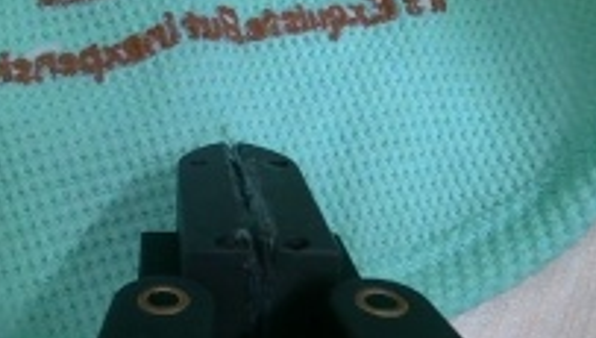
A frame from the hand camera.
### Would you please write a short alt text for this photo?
A black robotic gripper is positioned over a textured turquoise fabric with brown lettering near the top.

### What is the distance between the camera and the point near (x=215, y=27)? Measure in cm.
11.9

### Estimate the distance from the camera to point (x=386, y=142). Measure in cm.
12.3

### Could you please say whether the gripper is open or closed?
Closed, or very nearly so.

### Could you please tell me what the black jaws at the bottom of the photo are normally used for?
They are normally used for gripping and picking up objects.

### In terms of distance to the camera, which is greater: point (x=174, y=242) or point (x=133, y=36)?
point (x=133, y=36)

